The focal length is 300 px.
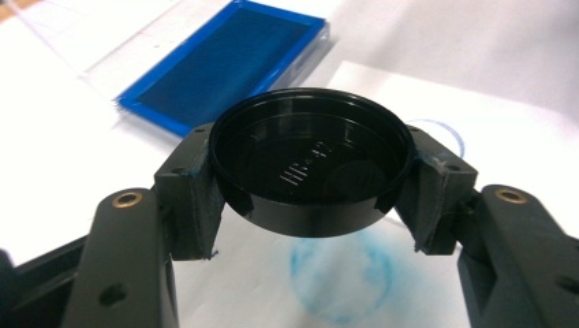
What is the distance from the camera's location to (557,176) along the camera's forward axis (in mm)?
151

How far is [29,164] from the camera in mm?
189

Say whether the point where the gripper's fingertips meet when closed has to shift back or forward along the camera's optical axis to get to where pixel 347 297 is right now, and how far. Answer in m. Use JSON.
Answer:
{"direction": "forward", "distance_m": 0.022}

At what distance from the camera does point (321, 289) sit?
133mm

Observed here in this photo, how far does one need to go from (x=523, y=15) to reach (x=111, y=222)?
299mm

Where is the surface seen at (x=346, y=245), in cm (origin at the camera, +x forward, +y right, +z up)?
(14.3, 2.7, -3.9)

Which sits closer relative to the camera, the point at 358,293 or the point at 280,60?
the point at 358,293

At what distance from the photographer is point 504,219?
6.3cm

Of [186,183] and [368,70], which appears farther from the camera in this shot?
[368,70]

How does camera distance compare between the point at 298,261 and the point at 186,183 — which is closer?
the point at 186,183

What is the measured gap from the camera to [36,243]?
0.518 feet

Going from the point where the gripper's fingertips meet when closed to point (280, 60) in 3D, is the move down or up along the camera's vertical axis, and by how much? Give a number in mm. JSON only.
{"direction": "up", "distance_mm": 65}

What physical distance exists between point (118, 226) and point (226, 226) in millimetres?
92

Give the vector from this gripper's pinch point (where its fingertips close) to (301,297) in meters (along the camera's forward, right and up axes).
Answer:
(0.024, 0.000, -0.064)

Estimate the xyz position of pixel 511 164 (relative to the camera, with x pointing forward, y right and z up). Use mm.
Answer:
(157, 119, 0)

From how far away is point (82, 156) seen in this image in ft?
0.62

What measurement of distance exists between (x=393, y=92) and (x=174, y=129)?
140 millimetres

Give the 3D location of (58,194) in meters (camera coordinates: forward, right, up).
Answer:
(0.174, -0.137, -0.018)

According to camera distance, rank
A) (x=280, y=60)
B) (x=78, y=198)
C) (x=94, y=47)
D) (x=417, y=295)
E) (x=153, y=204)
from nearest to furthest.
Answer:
(x=153, y=204) → (x=417, y=295) → (x=78, y=198) → (x=280, y=60) → (x=94, y=47)

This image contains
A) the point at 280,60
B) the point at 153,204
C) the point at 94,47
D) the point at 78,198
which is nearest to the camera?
the point at 153,204

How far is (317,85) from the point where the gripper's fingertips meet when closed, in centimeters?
10.9

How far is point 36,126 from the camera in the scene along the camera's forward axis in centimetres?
20.8

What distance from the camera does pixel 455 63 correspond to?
8.02 inches

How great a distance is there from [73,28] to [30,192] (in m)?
0.18

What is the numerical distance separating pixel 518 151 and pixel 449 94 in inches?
2.02

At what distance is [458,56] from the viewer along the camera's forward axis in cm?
20.7

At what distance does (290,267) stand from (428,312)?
62 mm
